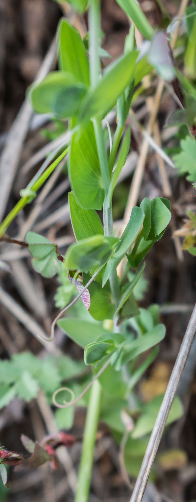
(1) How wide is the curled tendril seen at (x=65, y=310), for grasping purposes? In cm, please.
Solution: About 0.1 cm.
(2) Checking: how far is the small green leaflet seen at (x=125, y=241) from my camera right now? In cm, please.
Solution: About 9.3 cm.
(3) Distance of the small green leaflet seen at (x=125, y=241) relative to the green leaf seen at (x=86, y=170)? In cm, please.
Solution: About 2.1 cm.
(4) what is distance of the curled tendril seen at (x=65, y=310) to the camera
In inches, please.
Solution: About 3.9 in.
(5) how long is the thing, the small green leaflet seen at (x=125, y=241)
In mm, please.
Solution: About 22 mm.
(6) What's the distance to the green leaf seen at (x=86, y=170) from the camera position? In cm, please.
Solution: About 8.9 cm.
